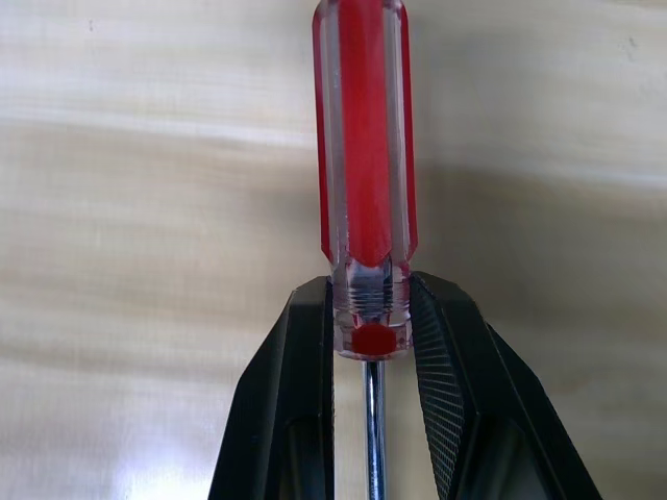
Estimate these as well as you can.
How much larger is the depth of point 297,183 than that of point 560,422? I need it in cm. Format: JSON
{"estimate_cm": 7.4}
Please tell me whether point 372,282 or point 77,163 is farther from the camera. Format: JSON
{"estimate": "point 77,163"}
What's the depth of point 200,17 in this frame? I need it in cm. Format: JSON
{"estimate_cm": 13.8}
From this vantage point, how far off is point 45,225? I need it in cm. Format: JSON
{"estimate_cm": 12.9}
What distance is point 222,232 from the camera at? I need it in cm. Format: JSON
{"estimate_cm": 13.0}
